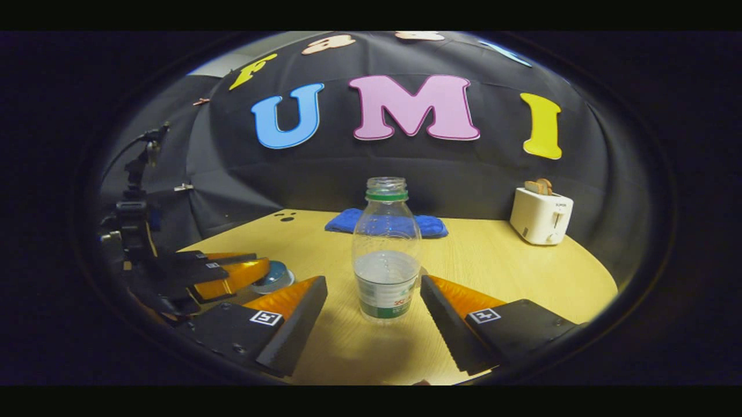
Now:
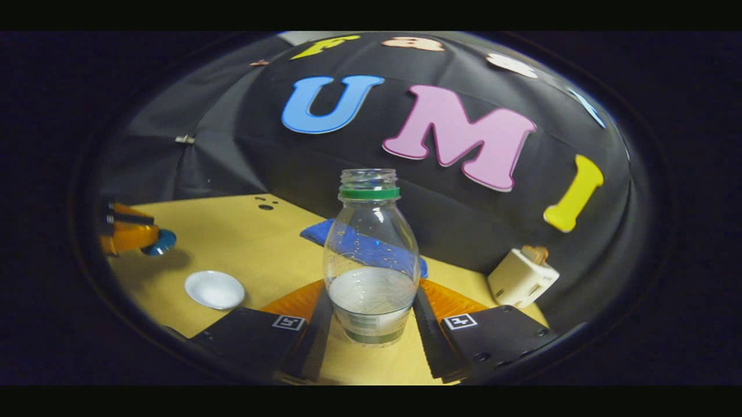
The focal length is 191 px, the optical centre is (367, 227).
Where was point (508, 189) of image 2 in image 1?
[477, 136]
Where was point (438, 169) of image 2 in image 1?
[409, 139]
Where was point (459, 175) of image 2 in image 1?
[429, 138]
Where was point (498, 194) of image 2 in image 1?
[472, 144]
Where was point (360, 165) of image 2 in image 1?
[342, 163]
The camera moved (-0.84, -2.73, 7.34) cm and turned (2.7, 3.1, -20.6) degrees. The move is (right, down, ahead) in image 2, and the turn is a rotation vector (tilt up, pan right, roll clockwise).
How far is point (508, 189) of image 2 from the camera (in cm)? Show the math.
Match in image 1: (477, 136)
Lens distortion: too large to triangulate
Depth by eye ≈ 43.7 cm
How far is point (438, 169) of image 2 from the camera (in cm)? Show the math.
Match in image 1: (409, 139)
Lens distortion: too large to triangulate
Depth by eye ≈ 49.5 cm
